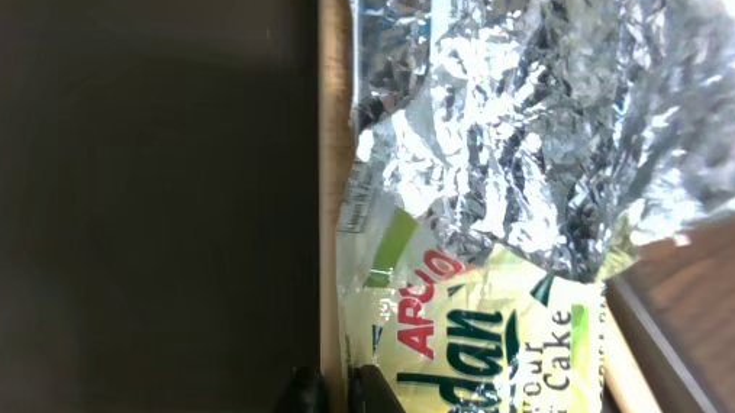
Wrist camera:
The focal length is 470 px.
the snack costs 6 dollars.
> From the camera, how far is the yellow-green foil wrapper at (509, 178), in centimeters?
11.5
> In this image, is the spot at pixel (231, 305) over 20 centimetres away from the camera? Return a boolean.
false
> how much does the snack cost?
6 dollars
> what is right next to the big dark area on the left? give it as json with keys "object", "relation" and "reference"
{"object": "shiny wrapper", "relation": "next to", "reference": "dark area on the left"}
> Report the depth value at the spot at pixel (515, 348). Measure in centimeters.
10.4
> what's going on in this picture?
a close-up of a crinkled, shiny silver wrapper with a pale yellow-green printed part, beside a big dark area on the left and some brown surface on the right.
